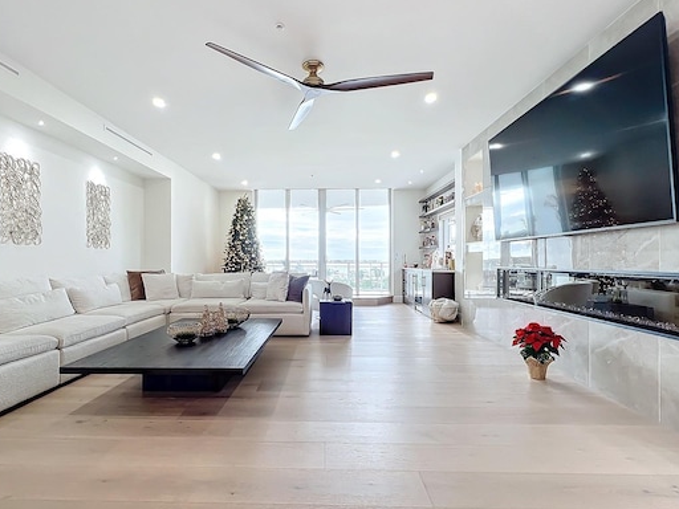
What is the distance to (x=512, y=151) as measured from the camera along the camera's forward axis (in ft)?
12.9

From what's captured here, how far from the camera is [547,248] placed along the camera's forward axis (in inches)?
144

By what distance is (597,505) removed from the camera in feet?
5.32

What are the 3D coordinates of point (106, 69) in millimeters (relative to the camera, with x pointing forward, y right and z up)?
(3291, -2133, 1688)

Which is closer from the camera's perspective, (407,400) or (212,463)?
(212,463)

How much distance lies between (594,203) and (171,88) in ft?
12.7

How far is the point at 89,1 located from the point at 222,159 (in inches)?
157

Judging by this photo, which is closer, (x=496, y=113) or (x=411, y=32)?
(x=411, y=32)

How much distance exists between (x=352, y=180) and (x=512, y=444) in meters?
6.67

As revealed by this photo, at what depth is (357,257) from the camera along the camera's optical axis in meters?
9.41

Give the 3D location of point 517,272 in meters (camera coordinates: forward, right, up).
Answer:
(4.22, 1.96, -0.20)

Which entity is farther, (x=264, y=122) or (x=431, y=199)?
(x=431, y=199)

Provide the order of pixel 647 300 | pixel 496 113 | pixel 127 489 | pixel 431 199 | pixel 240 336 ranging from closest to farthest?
pixel 127 489 → pixel 647 300 → pixel 240 336 → pixel 496 113 → pixel 431 199

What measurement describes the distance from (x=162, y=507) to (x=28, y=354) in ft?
6.34

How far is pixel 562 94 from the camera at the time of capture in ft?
10.3

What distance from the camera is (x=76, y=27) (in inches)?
105

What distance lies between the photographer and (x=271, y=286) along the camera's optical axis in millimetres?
5274

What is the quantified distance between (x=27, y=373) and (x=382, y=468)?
2574 millimetres

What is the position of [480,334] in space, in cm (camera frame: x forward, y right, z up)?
(512, 190, -109)

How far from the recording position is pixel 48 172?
424 cm

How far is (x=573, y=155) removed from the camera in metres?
3.05

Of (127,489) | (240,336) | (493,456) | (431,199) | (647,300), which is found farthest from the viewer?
(431,199)

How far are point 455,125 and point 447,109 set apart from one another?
1.90 feet
